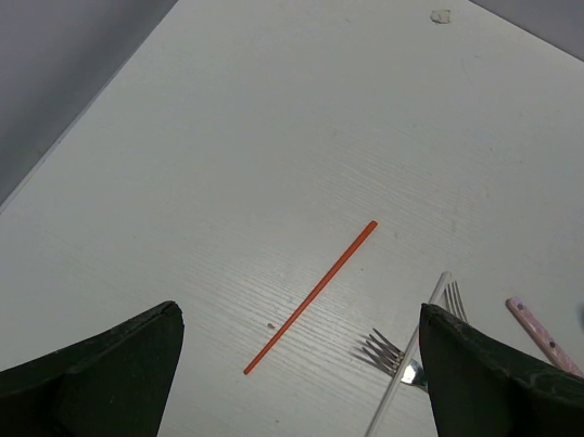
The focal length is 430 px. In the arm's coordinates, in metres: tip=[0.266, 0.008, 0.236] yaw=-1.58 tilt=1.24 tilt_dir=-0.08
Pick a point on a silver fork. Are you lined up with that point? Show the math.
Silver fork: at (385, 357)
Going straight down, the gripper lands at: (250, 373)
Error right in the picture: about 0.121 m
Error up in the picture: about 0.017 m
Picture right, in the arm's axes = (cos(yaw), sin(yaw)) = (cos(-1.58), sin(-1.58)) = (-0.009, -1.000)
Picture up, in the arm's axes = (-sin(yaw), cos(yaw)) = (1.000, -0.009)
Move = error right * picture right + error up * picture up = 0.121 * (-0.009, -1.000) + 0.017 * (1.000, -0.009) = (0.016, -0.121) m
New position = tip + move = (0.266, 0.008) + (0.016, -0.121) = (0.282, -0.113) m
Length of the move = sqrt(0.016^2 + (-0.121)^2) = 0.122 m
Lined up (within 0.02 m)? 0.122 >= 0.02, so no
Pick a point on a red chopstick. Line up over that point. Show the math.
Red chopstick: at (369, 228)
Going straight down, the gripper lands at: (250, 373)
Error right in the picture: about 0.108 m
Error up in the picture: about 0.141 m
Picture right, in the arm's axes = (cos(yaw), sin(yaw)) = (cos(-1.58), sin(-1.58)) = (-0.009, -1.000)
Picture up, in the arm's axes = (-sin(yaw), cos(yaw)) = (1.000, -0.009)
Move = error right * picture right + error up * picture up = 0.108 * (-0.009, -1.000) + 0.141 * (1.000, -0.009) = (0.140, -0.109) m
New position = tip + move = (0.266, 0.008) + (0.140, -0.109) = (0.406, -0.101) m
Length of the move = sqrt(0.140^2 + (-0.109)^2) = 0.177 m
Already lined up (within 0.02 m)? 0.177 >= 0.02, so no
